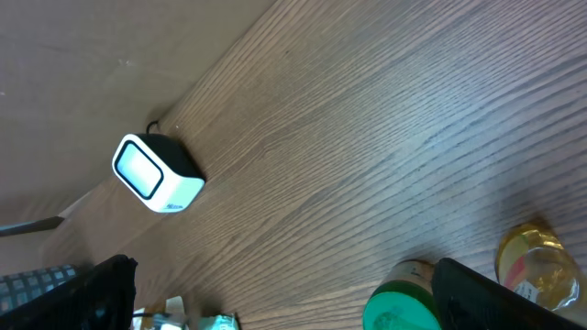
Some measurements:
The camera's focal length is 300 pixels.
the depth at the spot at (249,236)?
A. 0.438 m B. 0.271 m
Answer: A.
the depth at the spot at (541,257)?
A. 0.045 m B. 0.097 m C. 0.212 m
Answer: C.
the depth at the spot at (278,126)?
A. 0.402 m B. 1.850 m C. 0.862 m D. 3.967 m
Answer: A.
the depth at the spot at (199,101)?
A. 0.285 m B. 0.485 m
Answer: B.
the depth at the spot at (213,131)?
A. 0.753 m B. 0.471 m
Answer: B.
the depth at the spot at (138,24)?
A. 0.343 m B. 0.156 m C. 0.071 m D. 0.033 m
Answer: A.
